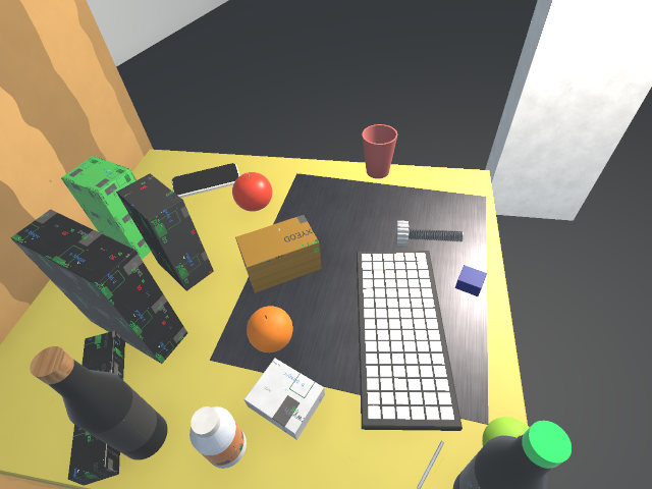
- Which is closer to where the photo was taken from, the bottle near (102, 404) or the box near (279, 253)?
- The bottle is closer to the camera.
- Which is further off, the spot at pixel (638, 73) or the spot at pixel (430, 382)?
- That would be the spot at pixel (638, 73).
- So how far away from us is the spot at pixel (331, 226) in this picture?
- That's 0.782 metres.
- If I'm looking through this camera, how far away is the spot at pixel (159, 313)?
- Roughly 0.566 metres from the viewpoint.
- What's the distance to the spot at pixel (64, 369) from the camera position?
- I'd estimate 0.372 metres.
- What's the z-distance of the spot at pixel (256, 188) from the camera?
- Roughly 0.772 metres.
